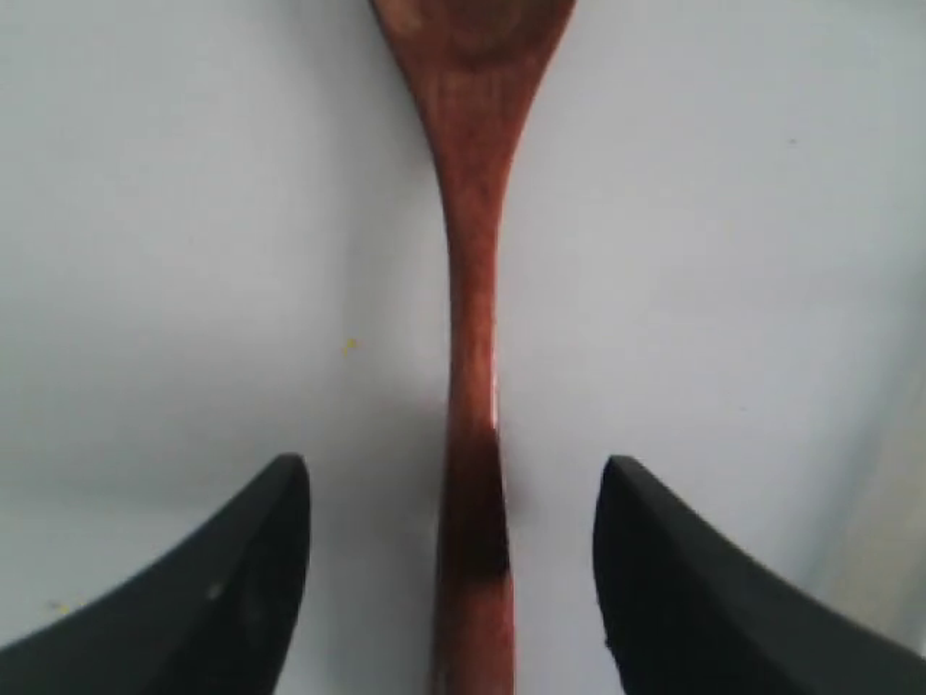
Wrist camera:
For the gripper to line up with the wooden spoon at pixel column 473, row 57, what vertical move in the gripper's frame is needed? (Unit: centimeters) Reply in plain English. Approximately 7.1 centimetres up.
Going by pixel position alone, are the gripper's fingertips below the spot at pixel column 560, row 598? No.
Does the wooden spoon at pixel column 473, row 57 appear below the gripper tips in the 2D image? No.
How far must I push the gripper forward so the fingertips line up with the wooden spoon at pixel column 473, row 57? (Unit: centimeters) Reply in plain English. Roughly 2.0 centimetres ahead of the tips.
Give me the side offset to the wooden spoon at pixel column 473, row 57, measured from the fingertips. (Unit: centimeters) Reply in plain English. It comes to 0.3 centimetres to the right.
